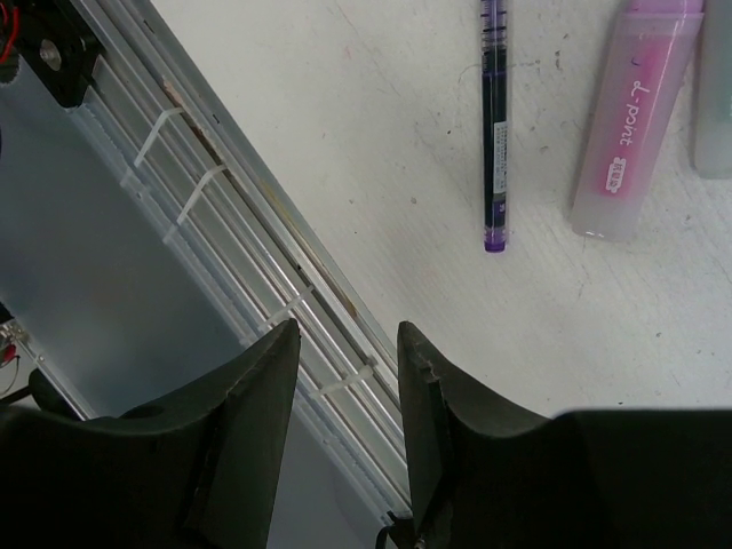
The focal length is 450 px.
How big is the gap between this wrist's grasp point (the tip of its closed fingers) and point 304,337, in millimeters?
181

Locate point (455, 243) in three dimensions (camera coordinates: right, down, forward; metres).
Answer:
(0.045, -0.019, 0.225)

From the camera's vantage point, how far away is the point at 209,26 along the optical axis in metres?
0.240

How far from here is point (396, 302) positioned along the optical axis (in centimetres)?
26.2

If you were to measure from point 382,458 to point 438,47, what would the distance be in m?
0.281

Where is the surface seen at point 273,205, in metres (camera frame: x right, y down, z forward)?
(-0.059, -0.048, 0.285)

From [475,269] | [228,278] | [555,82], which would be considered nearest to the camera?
[555,82]

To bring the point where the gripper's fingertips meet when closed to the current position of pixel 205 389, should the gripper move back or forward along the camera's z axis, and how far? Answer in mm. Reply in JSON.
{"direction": "back", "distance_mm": 62}

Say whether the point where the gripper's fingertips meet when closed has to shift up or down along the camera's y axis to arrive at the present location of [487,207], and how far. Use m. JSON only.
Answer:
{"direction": "up", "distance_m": 0.050}

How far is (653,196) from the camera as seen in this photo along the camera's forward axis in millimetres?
173

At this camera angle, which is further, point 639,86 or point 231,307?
point 231,307

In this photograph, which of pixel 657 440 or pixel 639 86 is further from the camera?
pixel 639 86

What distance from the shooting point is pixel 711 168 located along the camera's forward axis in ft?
0.488

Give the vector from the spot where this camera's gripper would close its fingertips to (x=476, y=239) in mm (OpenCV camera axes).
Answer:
(60, -37, 69)

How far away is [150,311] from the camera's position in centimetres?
41.8

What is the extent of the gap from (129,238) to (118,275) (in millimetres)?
58

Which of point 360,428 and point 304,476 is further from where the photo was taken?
point 304,476

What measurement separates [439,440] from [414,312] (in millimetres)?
189

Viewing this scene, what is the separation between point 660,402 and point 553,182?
11.7 centimetres

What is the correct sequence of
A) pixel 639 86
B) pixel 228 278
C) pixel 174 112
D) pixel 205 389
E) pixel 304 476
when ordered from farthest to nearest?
pixel 304 476 > pixel 228 278 > pixel 174 112 > pixel 639 86 > pixel 205 389

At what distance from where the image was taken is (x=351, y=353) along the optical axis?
1.018ft

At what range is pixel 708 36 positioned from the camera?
5.42 inches

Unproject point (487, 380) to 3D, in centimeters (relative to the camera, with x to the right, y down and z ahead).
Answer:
(6.9, 5.6, 25.4)

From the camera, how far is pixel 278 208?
0.285 m

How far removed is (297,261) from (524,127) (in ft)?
0.556

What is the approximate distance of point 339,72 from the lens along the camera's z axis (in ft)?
0.705

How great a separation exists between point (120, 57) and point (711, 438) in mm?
360
